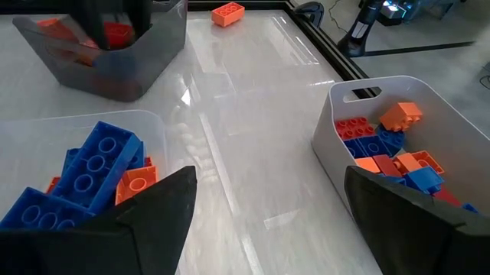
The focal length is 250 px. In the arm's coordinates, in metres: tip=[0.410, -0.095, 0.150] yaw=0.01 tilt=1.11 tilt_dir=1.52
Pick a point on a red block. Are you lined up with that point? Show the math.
Red block: pixel (387, 166)
Where the gripper would land, going straight down: (237, 273)
Gap right in the image ~ 0.159 m
Gap up in the image ~ 0.100 m
Image right, in the arm's axes = (cos(yaw), sin(yaw)) = (cos(0.01), sin(0.01)) = (1.000, 0.010)
Image up, in the arm's axes = (-sin(yaw), cos(yaw)) = (-0.010, 1.000)
Move = gap right * image right + gap up * image up = 0.159 * (1.000, 0.010) + 0.100 * (-0.010, 1.000) = (0.158, 0.102) m
Goal = tip + move = (0.410, -0.095) + (0.158, 0.102) = (0.568, 0.007) m
Length of the move = sqrt(0.158**2 + 0.102**2) = 0.188 m
Lined up (within 0.02 m)? 0.188 >= 0.02, so no
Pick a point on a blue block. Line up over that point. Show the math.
Blue block: pixel (86, 186)
Where the gripper would land, going straight down: (237, 273)
Gap right in the image ~ -0.122 m
Gap up in the image ~ 0.039 m
Image right, in the arm's axes = (cos(yaw), sin(yaw)) = (cos(0.01), sin(0.01)) = (1.000, 0.010)
Image up, in the arm's axes = (-sin(yaw), cos(yaw)) = (-0.010, 1.000)
Move = gap right * image right + gap up * image up = -0.122 * (1.000, 0.010) + 0.039 * (-0.010, 1.000) = (-0.122, 0.038) m
Goal = tip + move = (0.410, -0.095) + (-0.122, 0.038) = (0.288, -0.057) m
Length of the move = sqrt((-0.122)**2 + 0.038**2) = 0.128 m
Lined up before moving (within 0.02 m)? 0.128 >= 0.02, so no
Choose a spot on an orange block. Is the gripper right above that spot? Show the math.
Orange block: pixel (403, 114)
Where the gripper would land, going straight down: (237, 273)
Gap right in the image ~ 0.189 m
Gap up in the image ~ 0.160 m
Image right, in the arm's axes = (cos(yaw), sin(yaw)) = (cos(0.01), sin(0.01)) = (1.000, 0.010)
Image up, in the arm's axes = (-sin(yaw), cos(yaw)) = (-0.010, 1.000)
Move = gap right * image right + gap up * image up = 0.189 * (1.000, 0.010) + 0.160 * (-0.010, 1.000) = (0.187, 0.162) m
Goal = tip + move = (0.410, -0.095) + (0.187, 0.162) = (0.597, 0.067) m
Length of the move = sqrt(0.187**2 + 0.162**2) = 0.247 m
Lined up (within 0.02 m)? 0.247 >= 0.02, so no
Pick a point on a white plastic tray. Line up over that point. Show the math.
White plastic tray: pixel (445, 134)
Where the gripper would land, going straight down: (237, 273)
Gap right in the image ~ 0.228 m
Gap up in the image ~ 0.133 m
Image right, in the arm's axes = (cos(yaw), sin(yaw)) = (cos(0.01), sin(0.01)) = (1.000, 0.010)
Image up, in the arm's axes = (-sin(yaw), cos(yaw)) = (-0.010, 1.000)
Move = gap right * image right + gap up * image up = 0.228 * (1.000, 0.010) + 0.133 * (-0.010, 1.000) = (0.227, 0.135) m
Goal = tip + move = (0.410, -0.095) + (0.227, 0.135) = (0.637, 0.040) m
Length of the move = sqrt(0.227**2 + 0.135**2) = 0.264 m
Lined up before moving (within 0.02 m)? 0.264 >= 0.02, so no
